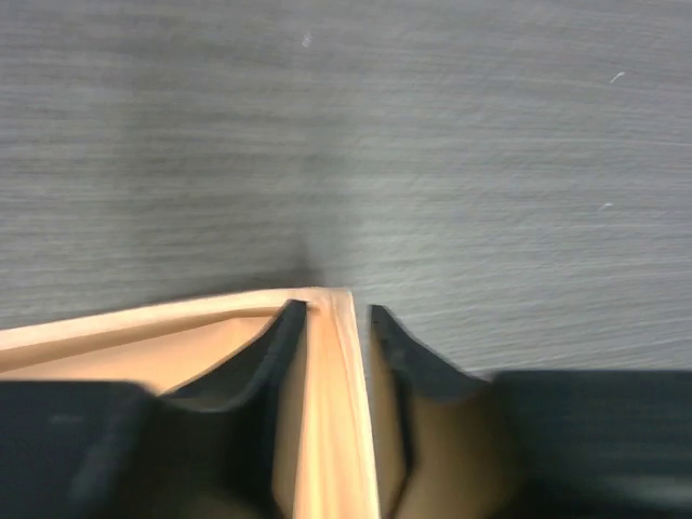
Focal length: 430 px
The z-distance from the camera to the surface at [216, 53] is 0.159 metres.
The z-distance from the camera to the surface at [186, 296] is 0.179 metres.
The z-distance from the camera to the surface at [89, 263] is 0.166 metres.
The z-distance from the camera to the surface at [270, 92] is 0.168 metres.
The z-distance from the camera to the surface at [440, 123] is 0.190 metres.
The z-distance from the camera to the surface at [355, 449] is 0.220 metres.
